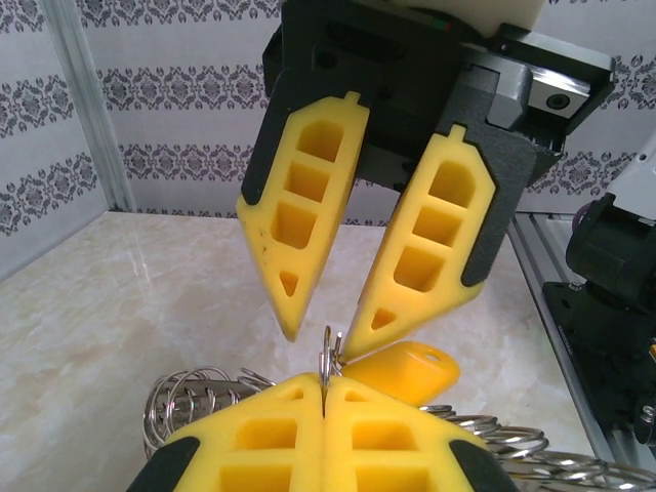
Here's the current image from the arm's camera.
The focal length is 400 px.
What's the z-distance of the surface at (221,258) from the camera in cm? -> 59.2
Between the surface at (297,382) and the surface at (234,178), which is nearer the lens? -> surface at (297,382)
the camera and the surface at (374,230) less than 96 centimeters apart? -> yep
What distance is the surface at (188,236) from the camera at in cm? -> 65.7
